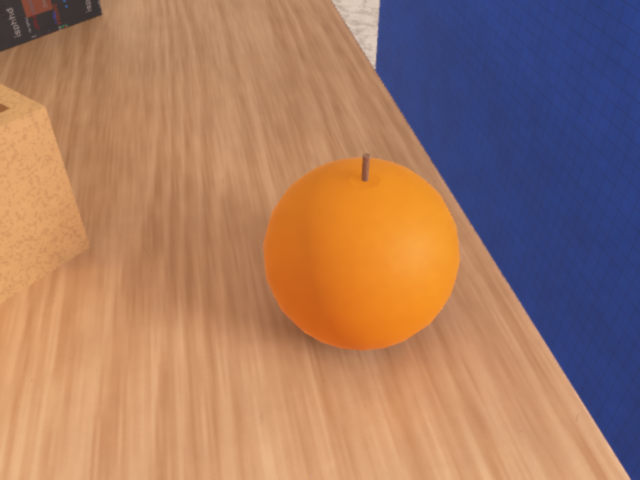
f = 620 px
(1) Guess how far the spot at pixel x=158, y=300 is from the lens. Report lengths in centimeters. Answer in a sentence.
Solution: I'd estimate 27.1 cm.
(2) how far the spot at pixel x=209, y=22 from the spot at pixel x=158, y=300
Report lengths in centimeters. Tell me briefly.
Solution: About 31.2 cm.
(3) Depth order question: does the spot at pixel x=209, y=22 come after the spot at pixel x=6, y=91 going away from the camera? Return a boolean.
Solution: True
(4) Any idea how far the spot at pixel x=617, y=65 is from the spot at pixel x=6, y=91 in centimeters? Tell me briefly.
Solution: Somewhere around 49.6 cm.
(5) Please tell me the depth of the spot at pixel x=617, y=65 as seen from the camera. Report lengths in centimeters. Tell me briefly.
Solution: Depth: 54.7 cm.
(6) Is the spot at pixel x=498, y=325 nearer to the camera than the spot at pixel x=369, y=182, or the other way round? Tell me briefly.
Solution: Closer: the spot at pixel x=369, y=182
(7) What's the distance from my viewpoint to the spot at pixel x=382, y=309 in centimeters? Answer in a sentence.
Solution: It's 21.1 cm away.
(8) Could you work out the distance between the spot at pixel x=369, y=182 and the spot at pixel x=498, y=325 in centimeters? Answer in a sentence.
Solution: It comes to 9.1 cm.
